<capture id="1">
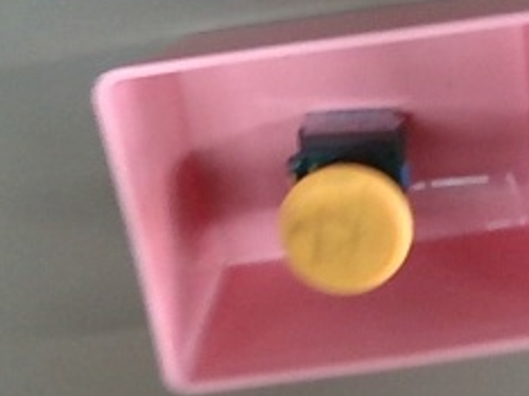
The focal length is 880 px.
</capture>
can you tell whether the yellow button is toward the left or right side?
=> right
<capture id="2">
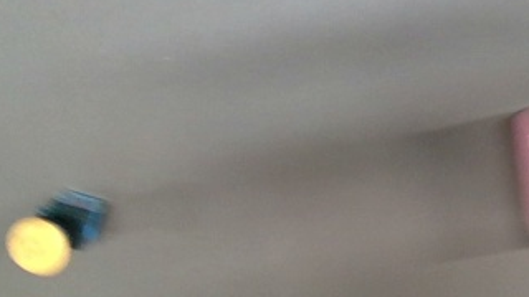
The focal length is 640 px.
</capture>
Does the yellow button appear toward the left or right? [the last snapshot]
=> left
